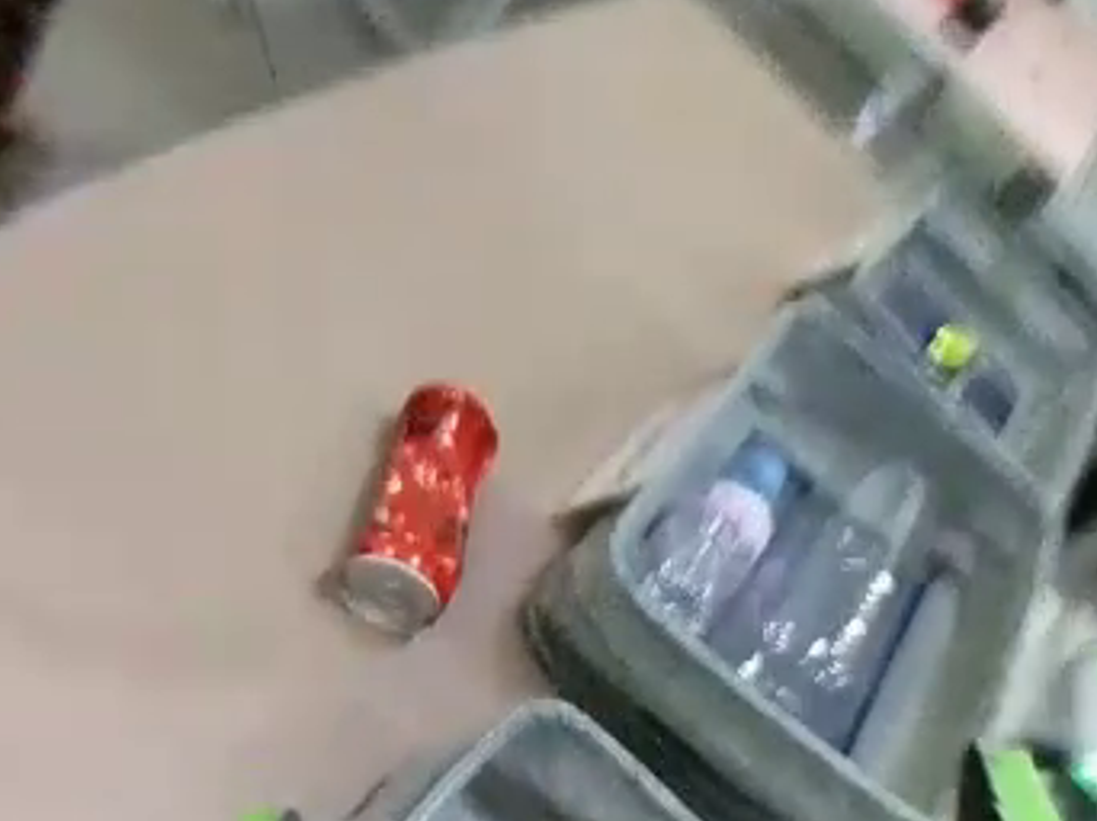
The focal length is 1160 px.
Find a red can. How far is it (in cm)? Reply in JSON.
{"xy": [402, 575], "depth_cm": 50.0}
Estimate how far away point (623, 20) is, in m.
0.971
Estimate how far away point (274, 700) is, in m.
0.486
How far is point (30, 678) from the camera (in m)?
0.431
